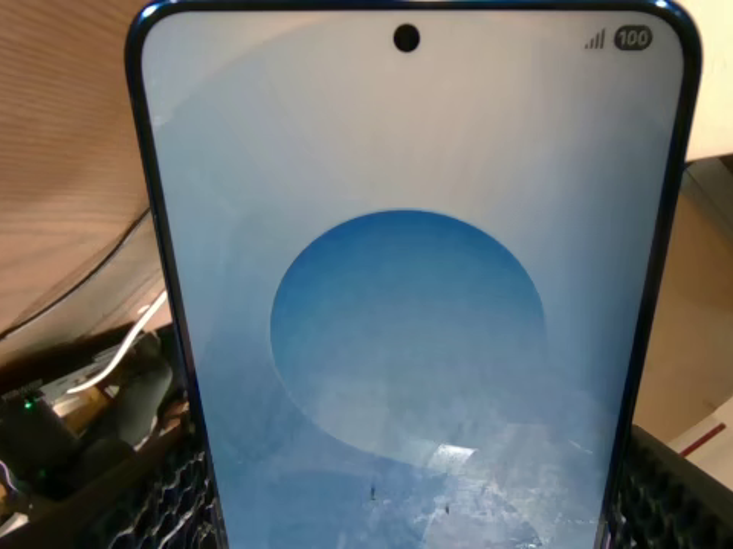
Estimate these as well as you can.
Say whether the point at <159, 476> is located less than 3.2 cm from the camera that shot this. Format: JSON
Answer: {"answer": false}
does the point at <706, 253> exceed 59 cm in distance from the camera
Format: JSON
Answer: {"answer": true}
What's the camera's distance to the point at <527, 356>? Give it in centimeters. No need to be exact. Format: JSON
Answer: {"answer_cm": 7}
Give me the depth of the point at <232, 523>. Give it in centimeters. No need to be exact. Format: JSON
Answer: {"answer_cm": 9}
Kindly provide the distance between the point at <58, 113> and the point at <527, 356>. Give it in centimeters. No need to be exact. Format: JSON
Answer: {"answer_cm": 27}
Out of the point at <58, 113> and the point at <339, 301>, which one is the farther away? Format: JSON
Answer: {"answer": "point at <58, 113>"}
